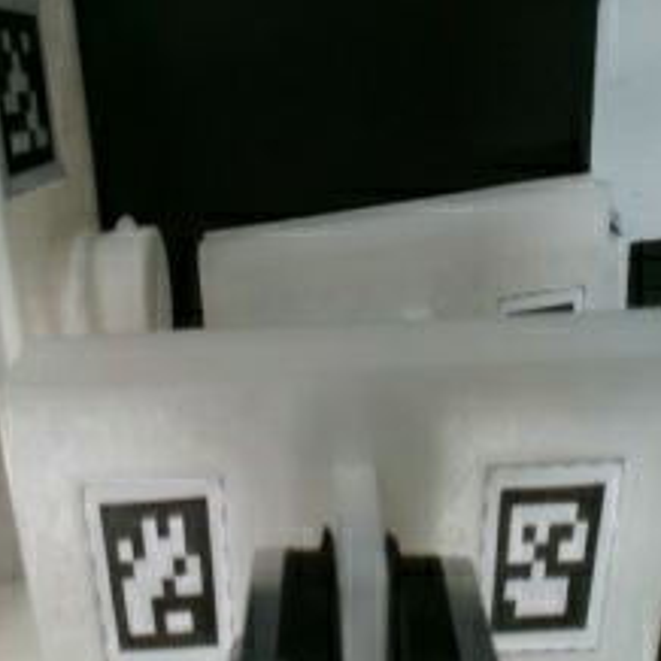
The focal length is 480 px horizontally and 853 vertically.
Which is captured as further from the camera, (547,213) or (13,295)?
(547,213)

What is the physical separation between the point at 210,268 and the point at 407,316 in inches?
2.27

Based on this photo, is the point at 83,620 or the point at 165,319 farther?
the point at 165,319

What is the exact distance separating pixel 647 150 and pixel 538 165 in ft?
0.107

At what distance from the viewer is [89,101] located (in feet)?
0.459

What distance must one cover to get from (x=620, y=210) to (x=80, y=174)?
6.28 inches

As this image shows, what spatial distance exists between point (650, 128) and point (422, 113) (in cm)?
6.9

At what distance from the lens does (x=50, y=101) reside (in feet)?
0.399

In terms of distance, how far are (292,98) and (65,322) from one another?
0.070m

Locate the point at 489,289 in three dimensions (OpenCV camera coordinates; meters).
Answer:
(0.046, -0.007, 0.139)

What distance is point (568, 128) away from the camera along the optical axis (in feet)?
0.476

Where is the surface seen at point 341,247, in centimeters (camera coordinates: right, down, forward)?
(0.3, -1.4, 13.8)

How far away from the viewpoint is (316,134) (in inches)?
5.66

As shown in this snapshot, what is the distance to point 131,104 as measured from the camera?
5.52 inches

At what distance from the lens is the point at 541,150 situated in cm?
14.6

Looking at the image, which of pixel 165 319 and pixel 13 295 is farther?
pixel 165 319

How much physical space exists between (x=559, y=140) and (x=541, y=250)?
2.3 cm

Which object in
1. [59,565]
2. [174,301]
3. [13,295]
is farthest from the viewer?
[174,301]

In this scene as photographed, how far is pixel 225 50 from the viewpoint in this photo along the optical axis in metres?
0.139

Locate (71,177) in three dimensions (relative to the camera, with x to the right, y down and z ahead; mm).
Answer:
(-70, -23, 130)

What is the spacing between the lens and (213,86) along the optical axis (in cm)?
14.0

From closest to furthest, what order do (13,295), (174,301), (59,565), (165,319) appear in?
(59,565) < (13,295) < (165,319) < (174,301)

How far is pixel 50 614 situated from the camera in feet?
0.279
